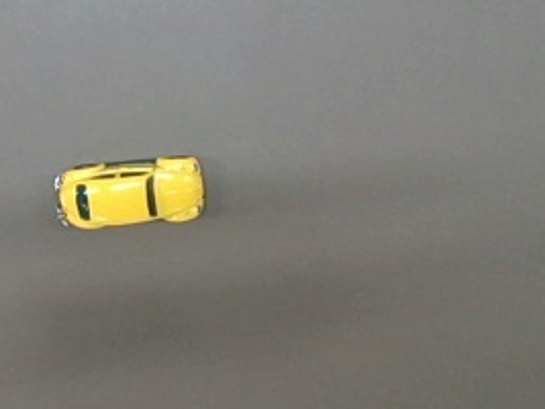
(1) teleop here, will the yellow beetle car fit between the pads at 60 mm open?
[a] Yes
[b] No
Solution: a
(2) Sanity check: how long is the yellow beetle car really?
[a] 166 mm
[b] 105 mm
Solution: b
